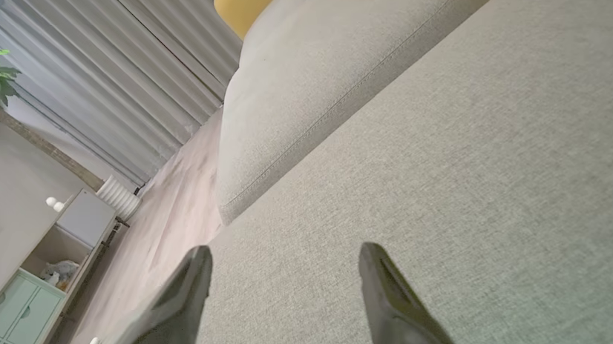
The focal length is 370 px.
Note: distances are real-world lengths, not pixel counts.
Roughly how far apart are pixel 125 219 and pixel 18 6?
2.09 meters

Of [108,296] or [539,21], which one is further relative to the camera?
[108,296]

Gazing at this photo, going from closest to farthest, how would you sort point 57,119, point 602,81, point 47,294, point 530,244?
point 530,244 < point 602,81 < point 47,294 < point 57,119

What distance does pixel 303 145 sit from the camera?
1.989 ft

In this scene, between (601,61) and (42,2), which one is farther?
(42,2)

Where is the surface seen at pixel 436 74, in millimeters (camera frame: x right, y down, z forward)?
(111, -82, 336)

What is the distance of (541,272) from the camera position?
0.15 meters

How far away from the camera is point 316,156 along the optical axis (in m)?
0.40

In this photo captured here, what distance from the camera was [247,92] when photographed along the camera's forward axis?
97.7 centimetres

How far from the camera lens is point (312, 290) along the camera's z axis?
0.750 ft

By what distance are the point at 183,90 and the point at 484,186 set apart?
3.81 metres

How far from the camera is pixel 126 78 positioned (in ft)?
11.71

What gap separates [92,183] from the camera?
3229 mm

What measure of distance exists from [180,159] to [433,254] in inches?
133.34

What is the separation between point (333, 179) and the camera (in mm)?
315

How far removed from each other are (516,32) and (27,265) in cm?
300.7

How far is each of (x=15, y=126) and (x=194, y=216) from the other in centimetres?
219.0

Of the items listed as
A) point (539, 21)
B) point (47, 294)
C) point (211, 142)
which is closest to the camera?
point (539, 21)

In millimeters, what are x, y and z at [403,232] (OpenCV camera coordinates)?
(56, 35, 213)

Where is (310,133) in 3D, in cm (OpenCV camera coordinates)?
(0.6, -6.1, 60.5)

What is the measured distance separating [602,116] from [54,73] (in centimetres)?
425.3

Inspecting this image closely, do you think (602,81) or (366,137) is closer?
(602,81)

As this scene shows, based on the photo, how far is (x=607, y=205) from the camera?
0.15m
